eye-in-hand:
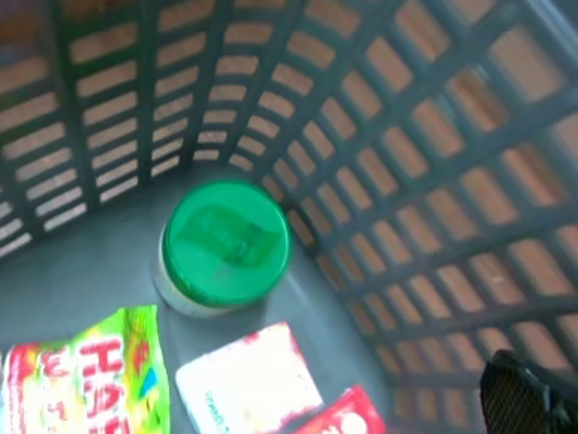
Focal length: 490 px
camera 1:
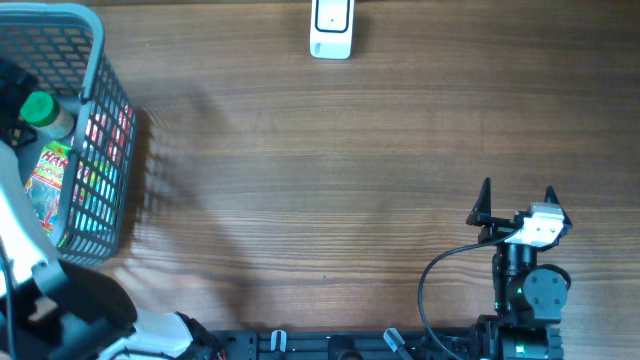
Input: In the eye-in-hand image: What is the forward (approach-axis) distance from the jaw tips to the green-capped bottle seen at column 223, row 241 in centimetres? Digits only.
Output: 14.8
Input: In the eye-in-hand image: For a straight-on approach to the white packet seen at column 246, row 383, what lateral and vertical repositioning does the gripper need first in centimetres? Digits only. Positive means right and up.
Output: [+0.1, -15.1]
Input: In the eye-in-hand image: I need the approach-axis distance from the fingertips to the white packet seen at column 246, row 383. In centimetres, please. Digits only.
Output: 14.3
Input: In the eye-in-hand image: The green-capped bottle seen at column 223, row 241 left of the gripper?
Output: Yes.
